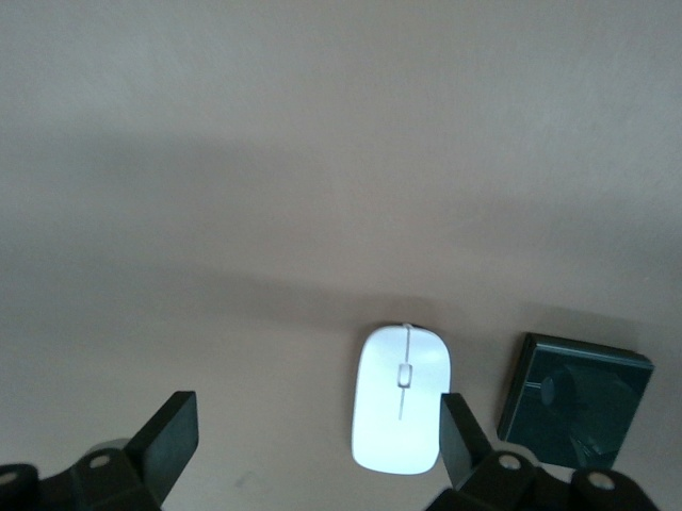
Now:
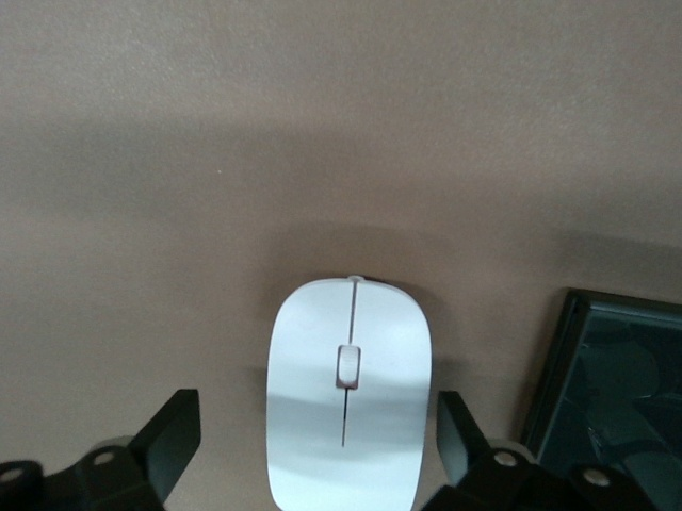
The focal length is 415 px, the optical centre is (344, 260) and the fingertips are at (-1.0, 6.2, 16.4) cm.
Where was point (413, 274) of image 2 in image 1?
[439, 322]
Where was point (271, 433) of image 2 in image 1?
[357, 411]
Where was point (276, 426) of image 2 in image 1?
[362, 407]
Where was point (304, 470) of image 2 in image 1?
[378, 433]
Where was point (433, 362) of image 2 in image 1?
[451, 374]
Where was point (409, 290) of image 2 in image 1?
[438, 333]
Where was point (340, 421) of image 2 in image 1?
[398, 405]
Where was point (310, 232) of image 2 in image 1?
[381, 298]
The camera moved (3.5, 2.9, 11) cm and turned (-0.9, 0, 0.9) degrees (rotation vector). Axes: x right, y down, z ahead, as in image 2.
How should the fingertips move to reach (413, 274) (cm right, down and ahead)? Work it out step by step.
Match in image 1: (439, 322)
Lens distortion: small
With the camera's turn undone = (439, 322) rotated by (0.9, 0, -0.9) degrees = (440, 314)
Parallax in y = 314 - 274 = 40 px
Pixels from centre = 314 - 260 = 54 px
Depth = (focal length * move down - pixels from centre * move ahead) / parallax = (415 * 2.9 - 54 * 11) / 40 = (1203.5 - 594) / 40 = 609.5 / 40 = 15.2 cm
Right of the camera = (x - centre x) * depth / focal length = (413 - 344) * 15.2 / 415 = 2.5 cm
Down from the camera = (y - centre y) * depth / focal length = (274 - 260) * 15.2 / 415 = 0.5 cm
From the fingertips = (right, down, depth) - fingertips = (2.5, 0.5, 15.2) - (-1.0, 6.2, 16.4) = (3.5, -5.7, -1.2) cm
Between the fingers? no
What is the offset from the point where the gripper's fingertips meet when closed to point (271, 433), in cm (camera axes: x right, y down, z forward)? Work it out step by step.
Match in image 1: (357, 411)
Lens distortion: small
With the camera's turn undone = (357, 411) rotated by (0.9, 0, -0.9) degrees = (359, 403)
Parallax in x = 359 - 271 = 88 px
Pixels from centre = 359 - 344 = 15 px
Depth = (focal length * move right - pixels from centre * move ahead) / parallax = (415 * 3.5 - 15 * 11) / 88 = (1452.5 - 165) / 88 = 1287.5 / 88 = 14.6 cm
Right of the camera = (x - centre x) * depth / focal length = (271 - 344) * 14.6 / 415 = -2.6 cm
Down from the camera = (y - centre y) * depth / focal length = (433 - 260) * 14.6 / 415 = 6.1 cm
From the fingertips = (right, down, depth) - fingertips = (-2.6, 6.1, 14.6) - (-1.0, 6.2, 16.4) = (-1.6, -0.1, -1.8) cm
Between the fingers? yes
